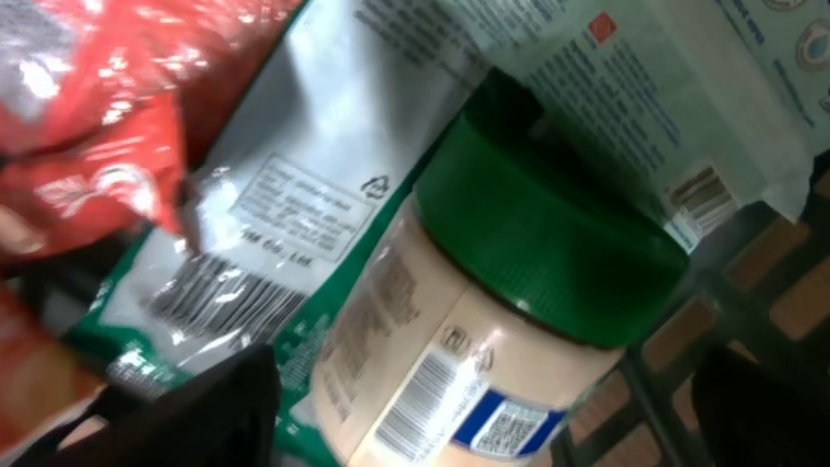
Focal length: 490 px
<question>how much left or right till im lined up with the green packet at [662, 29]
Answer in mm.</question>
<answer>42mm right</answer>
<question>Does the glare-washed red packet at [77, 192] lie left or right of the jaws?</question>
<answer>left</answer>
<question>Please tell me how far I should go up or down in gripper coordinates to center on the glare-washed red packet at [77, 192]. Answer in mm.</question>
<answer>22mm up</answer>
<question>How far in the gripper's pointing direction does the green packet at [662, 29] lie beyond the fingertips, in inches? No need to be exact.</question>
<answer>roughly 2in</answer>
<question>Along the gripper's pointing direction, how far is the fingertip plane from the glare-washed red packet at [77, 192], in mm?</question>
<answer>roughly 35mm</answer>
